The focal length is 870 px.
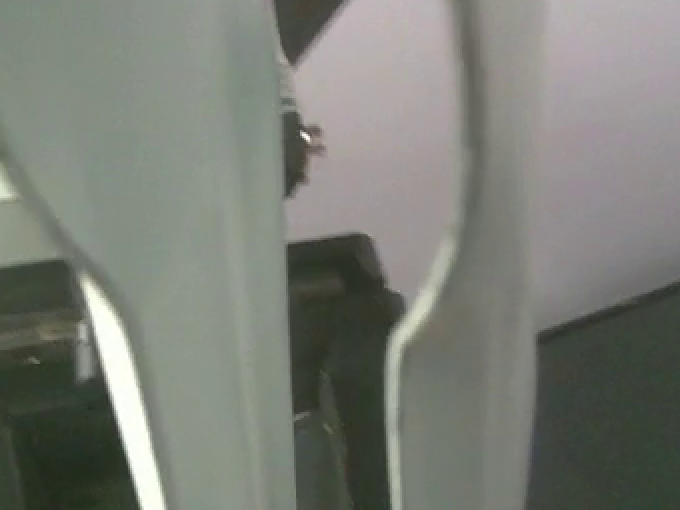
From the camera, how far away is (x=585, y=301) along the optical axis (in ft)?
2.68

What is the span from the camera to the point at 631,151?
2.468 feet

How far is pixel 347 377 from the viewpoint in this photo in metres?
0.17

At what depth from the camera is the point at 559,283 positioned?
803 mm

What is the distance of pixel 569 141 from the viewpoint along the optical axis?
2.418 feet

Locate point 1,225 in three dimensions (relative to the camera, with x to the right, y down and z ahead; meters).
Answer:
(-0.050, -0.005, 0.128)

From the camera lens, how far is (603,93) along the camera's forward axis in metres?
0.72

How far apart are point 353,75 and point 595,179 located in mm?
240

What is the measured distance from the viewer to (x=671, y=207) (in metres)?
0.79

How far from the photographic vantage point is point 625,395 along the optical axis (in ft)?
2.15

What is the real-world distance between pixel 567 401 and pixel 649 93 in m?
0.27

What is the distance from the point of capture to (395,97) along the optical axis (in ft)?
2.27

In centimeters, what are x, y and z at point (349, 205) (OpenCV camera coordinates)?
(0.8, -4.3, 72.9)

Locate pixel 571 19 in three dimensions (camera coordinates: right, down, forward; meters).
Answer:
(0.185, -0.189, 0.688)
